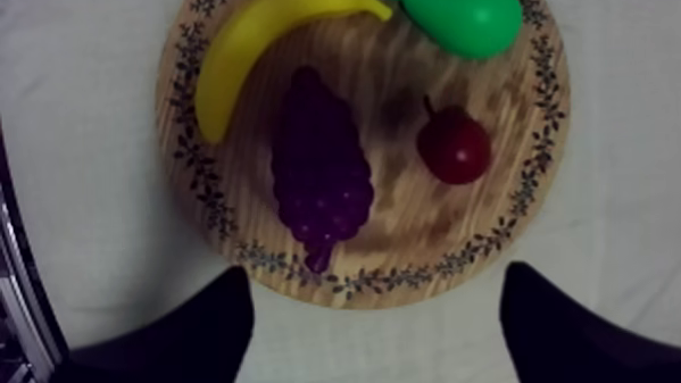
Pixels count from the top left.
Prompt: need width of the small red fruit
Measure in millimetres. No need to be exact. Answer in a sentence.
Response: To fit around the small red fruit, the fingers should spread 48 millimetres.

